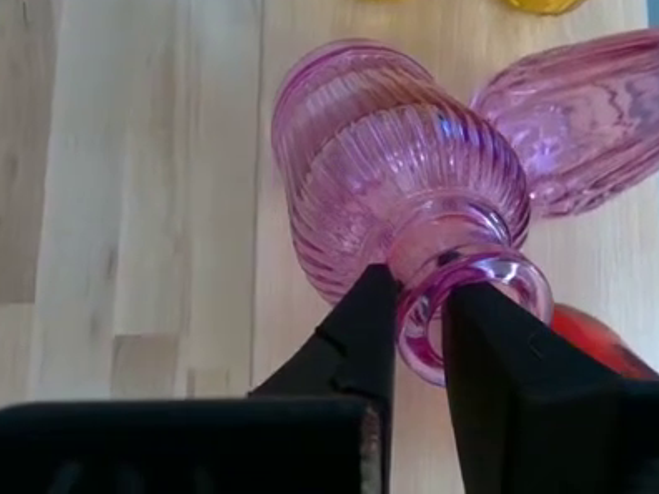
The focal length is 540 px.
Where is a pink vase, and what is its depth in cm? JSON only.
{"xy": [400, 170], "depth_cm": 11.7}
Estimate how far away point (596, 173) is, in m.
0.185
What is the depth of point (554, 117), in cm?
19.3
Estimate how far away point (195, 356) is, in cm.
33.4
